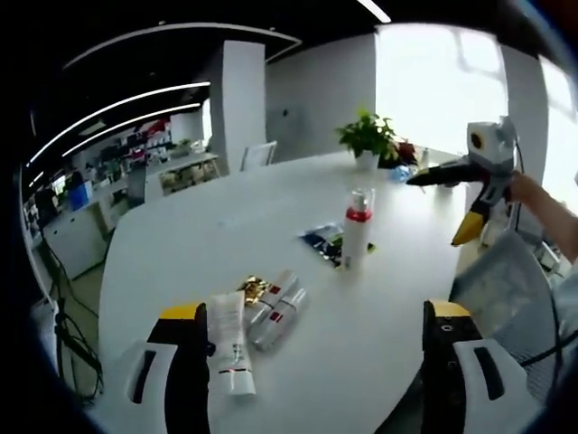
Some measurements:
<question>Roughly where is the white bottle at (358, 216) relative to the camera, in m? Use x forward, y right, z up for the axes and give x, y, z.</question>
<answer>(0.296, 0.080, 0.010)</answer>
<question>What is the position of the potted plant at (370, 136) in m, measured from the camera along the axes x forward, y right, z up?</question>
<answer>(0.945, 0.350, 0.479)</answer>
